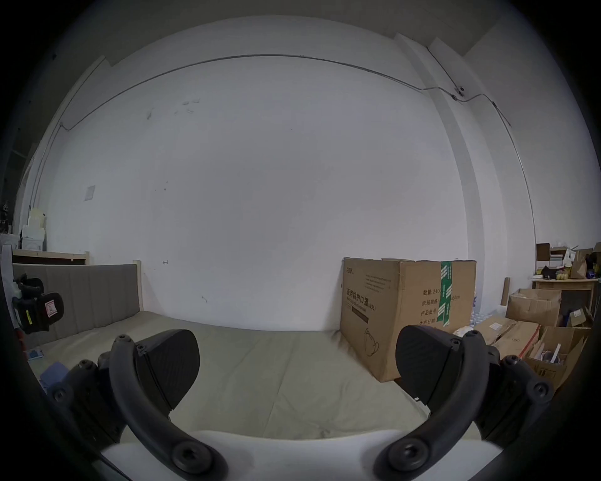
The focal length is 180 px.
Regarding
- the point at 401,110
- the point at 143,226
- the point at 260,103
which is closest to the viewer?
the point at 143,226

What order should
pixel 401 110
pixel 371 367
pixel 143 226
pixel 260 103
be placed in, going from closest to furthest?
pixel 371 367 → pixel 143 226 → pixel 260 103 → pixel 401 110

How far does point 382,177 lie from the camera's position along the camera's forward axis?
1238 millimetres

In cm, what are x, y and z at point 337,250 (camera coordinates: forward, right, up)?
(116.9, 24.9, -6.4)

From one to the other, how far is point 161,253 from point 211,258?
1.411ft

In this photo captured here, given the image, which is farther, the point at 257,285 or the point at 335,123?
the point at 335,123

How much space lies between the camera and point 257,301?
1.090m

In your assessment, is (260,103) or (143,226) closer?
(143,226)

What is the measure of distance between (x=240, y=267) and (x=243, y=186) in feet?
1.771

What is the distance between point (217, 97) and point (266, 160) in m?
0.922

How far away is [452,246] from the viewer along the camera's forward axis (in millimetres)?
1276

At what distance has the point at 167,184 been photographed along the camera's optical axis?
1082 millimetres

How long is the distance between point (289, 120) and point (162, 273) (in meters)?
1.518

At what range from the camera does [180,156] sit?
3.631ft

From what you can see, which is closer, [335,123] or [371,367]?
[371,367]

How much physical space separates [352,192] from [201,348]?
52.65 inches

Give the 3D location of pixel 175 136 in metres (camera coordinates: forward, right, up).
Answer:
(1.112, -1.083, 0.900)

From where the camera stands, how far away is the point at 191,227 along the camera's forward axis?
108.3 cm

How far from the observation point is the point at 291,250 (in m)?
1.140

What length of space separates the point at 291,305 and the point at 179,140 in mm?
1590

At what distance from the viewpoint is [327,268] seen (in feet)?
3.788

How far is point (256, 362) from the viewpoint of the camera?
670 millimetres

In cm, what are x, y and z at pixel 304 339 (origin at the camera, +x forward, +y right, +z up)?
(94.6, 2.4, -58.2)
